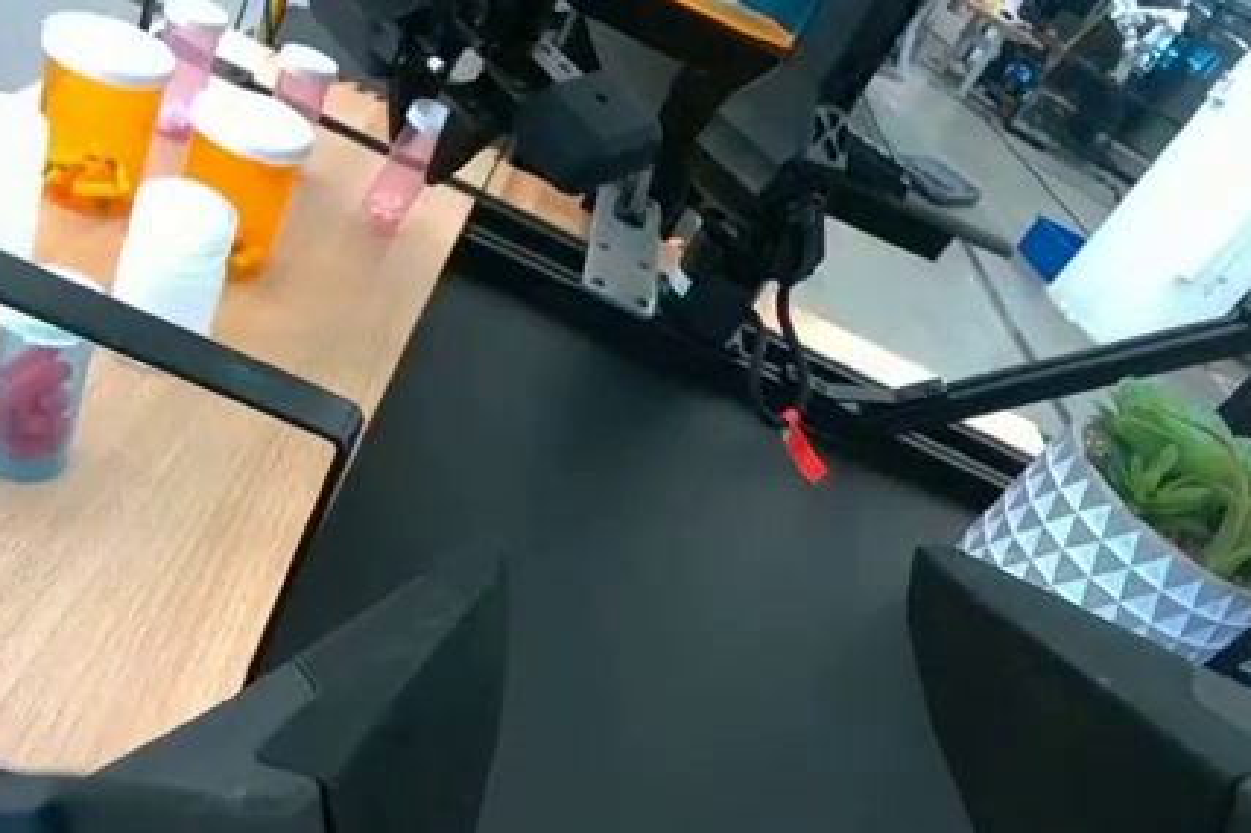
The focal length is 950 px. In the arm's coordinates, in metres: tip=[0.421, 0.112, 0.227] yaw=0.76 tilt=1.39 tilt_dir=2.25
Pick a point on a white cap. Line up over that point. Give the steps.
White cap: pixel (103, 48)
Spot straight below the gripper: below the image
Gap right in the image ~ -0.193 m
Gap up in the image ~ 0.288 m
Image right, in the arm's axes = (cos(yaw), sin(yaw)) = (cos(0.76), sin(0.76)) = (0.725, 0.689)
Image up, in the arm's axes = (-sin(yaw), cos(yaw)) = (-0.689, 0.725)
Move = gap right * image right + gap up * image up = -0.193 * (0.725, 0.689) + 0.288 * (-0.689, 0.725) = (-0.338, 0.076) m
New position = tip + move = (0.421, 0.112) + (-0.338, 0.076) = (0.083, 0.188) m
Length of the move = sqrt((-0.338)**2 + 0.076**2) = 0.346 m
Lined up before moving (within 0.02 m)? 0.346 >= 0.02, so no
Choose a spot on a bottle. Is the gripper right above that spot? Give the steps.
Bottle: pixel (396, 191)
Spot straight below the gripper: below the image
Gap right in the image ~ -0.085 m
Gap up in the image ~ 0.384 m
Image right, in the arm's axes = (cos(yaw), sin(yaw)) = (cos(0.76), sin(0.76)) = (0.725, 0.689)
Image up, in the arm's axes = (-sin(yaw), cos(yaw)) = (-0.689, 0.725)
Move = gap right * image right + gap up * image up = -0.085 * (0.725, 0.689) + 0.384 * (-0.689, 0.725) = (-0.326, 0.220) m
New position = tip + move = (0.421, 0.112) + (-0.326, 0.220) = (0.095, 0.332) m
Length of the move = sqrt((-0.326)**2 + 0.220**2) = 0.393 m
Lined up (within 0.02 m)? 0.393 >= 0.02, so no
